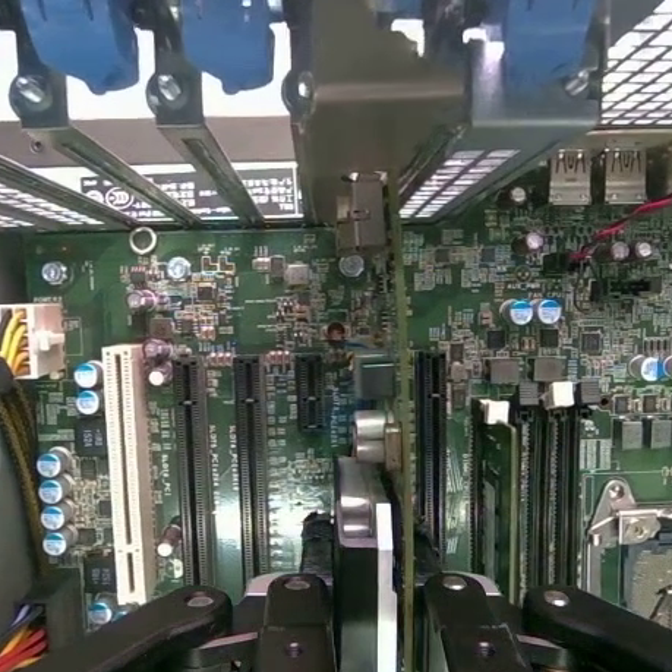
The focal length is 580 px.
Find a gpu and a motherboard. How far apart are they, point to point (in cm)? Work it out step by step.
Gpu: pixel (371, 483), depth ≈ 12.8 cm
Motherboard: pixel (232, 293), depth ≈ 19.5 cm
Offset in the image plane ≈ 6.5 cm
Depth offset = 19.5 - 12.8 = 6.7 cm
Straight-line distance = √(offset in the image plane² + depth offset²) = √(6.5² + 6.7²) = 9.3 cm
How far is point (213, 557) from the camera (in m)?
0.200
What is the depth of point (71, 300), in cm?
19.3
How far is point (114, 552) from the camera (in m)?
0.199
